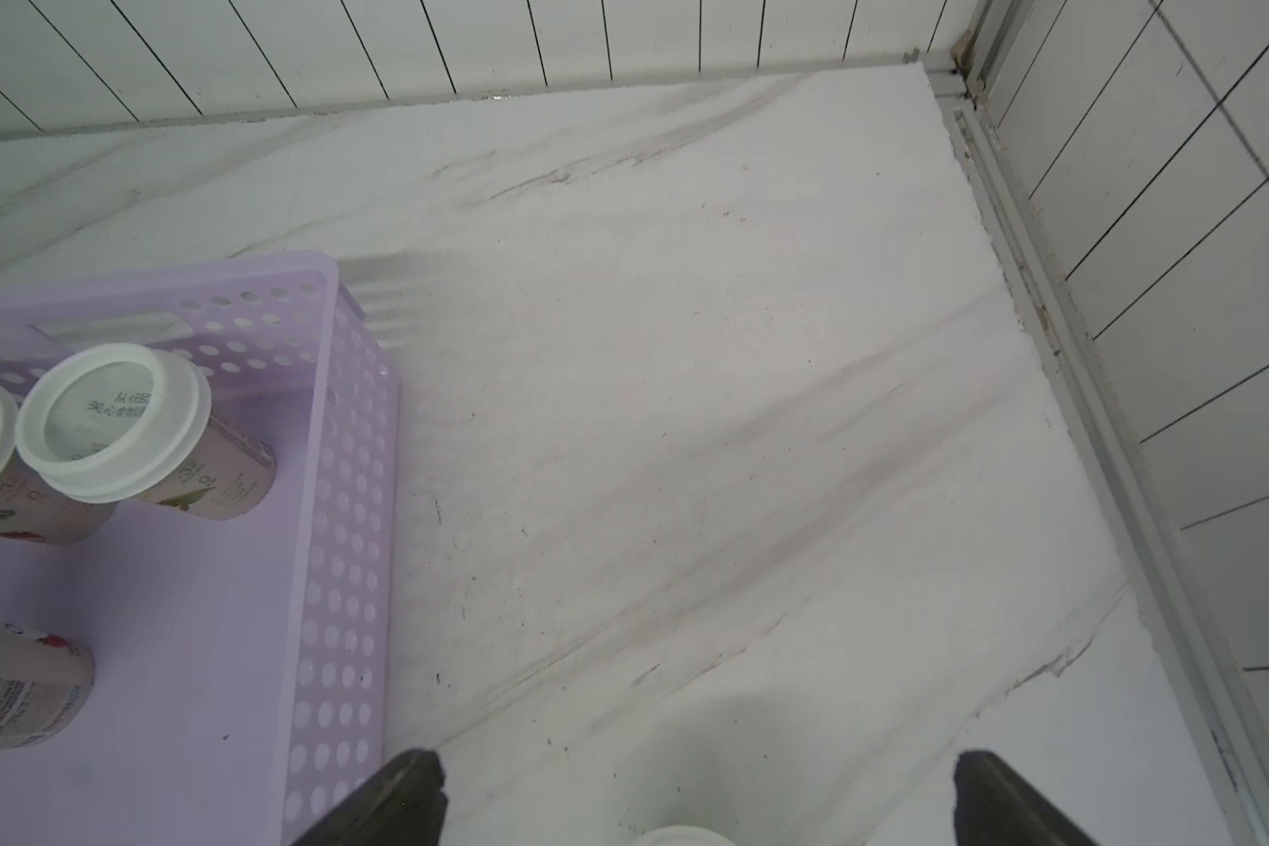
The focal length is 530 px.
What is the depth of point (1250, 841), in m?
0.26
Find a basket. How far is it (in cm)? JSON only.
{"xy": [219, 741], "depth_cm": 25.9}
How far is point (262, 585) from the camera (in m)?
0.29
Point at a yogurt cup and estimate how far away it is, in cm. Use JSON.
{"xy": [124, 430], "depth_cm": 24.3}
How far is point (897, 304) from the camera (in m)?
0.36
